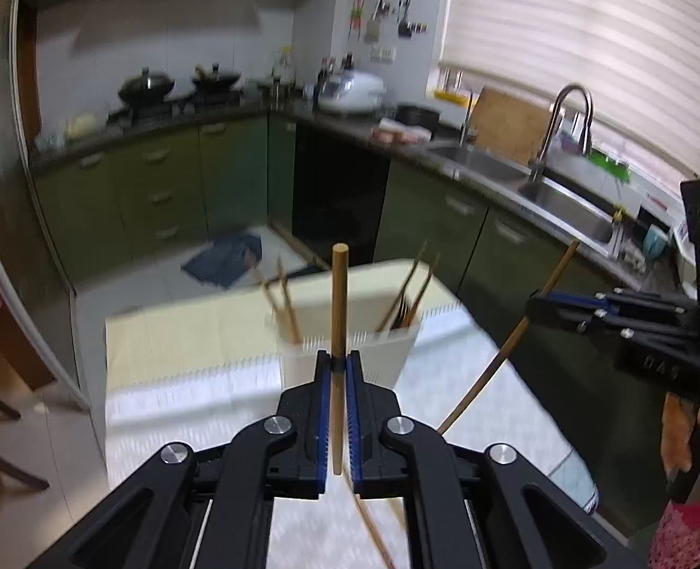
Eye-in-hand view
### Need depth of point 93,85 from the camera. Answer in a sentence.
Its depth is about 117.3 cm.

### Looking at this photo, what's the depth of point 531,119? Answer in a sentence.
It's about 111.2 cm away.

### Along the viewing direction, how far away is point 292,209? Tell me briefly.
Depth: 174.6 cm.

### Camera distance of point 253,332? Answer in a sentence.
Point 253,332 sits about 49.1 cm away.

### Determine whether point 268,264 is located at a distance greater than 100 cm from the camera.
yes

### Say the depth of point 400,16. Answer in a sentence.
That's 131.8 cm.

